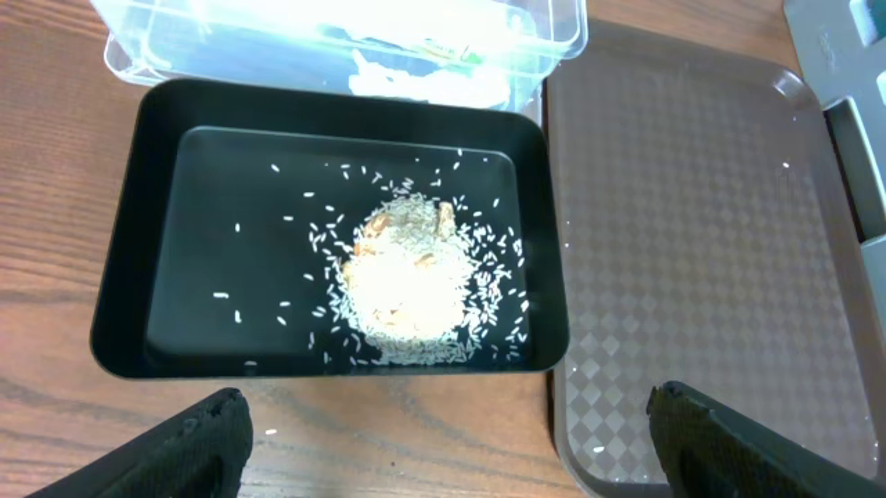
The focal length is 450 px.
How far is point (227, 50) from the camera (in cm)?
29.4
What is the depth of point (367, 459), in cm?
27.7
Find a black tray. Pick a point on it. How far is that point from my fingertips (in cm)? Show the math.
Where the fingertips would meet: pixel (441, 409), depth ~ 9.5 cm
Black tray: pixel (219, 130), depth ~ 31.9 cm
Ahead = object depth - fingertip depth = 31.9 - 9.5 = 22.4 cm
Right of the fingertips ~ -16.1 cm
Down from the fingertips ~ -11.9 cm
Distance = sqrt(ahead**2 + right**2 + down**2) = sqrt(22.4**2 + (-16.1)**2 + (-11.9)**2) = 30.0 cm
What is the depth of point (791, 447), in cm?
6.5
